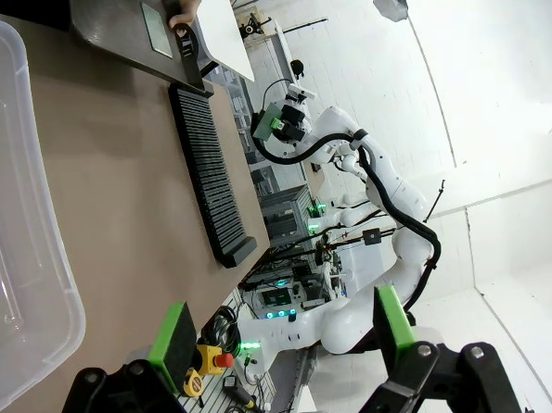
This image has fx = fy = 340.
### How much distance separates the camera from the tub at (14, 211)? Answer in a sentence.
From where the picture was taken, the tub at (14, 211) is about 27 centimeters away.

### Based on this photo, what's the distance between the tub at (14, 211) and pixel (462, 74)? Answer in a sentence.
Between the tub at (14, 211) and pixel (462, 74), the distance is 450 centimeters.

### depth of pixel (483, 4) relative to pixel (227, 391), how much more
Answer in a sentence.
The additional distance from the camera to pixel (483, 4), beyond pixel (227, 391), is 231 centimeters.

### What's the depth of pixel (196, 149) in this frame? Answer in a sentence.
The distance from the camera to pixel (196, 149) is 78 centimeters.

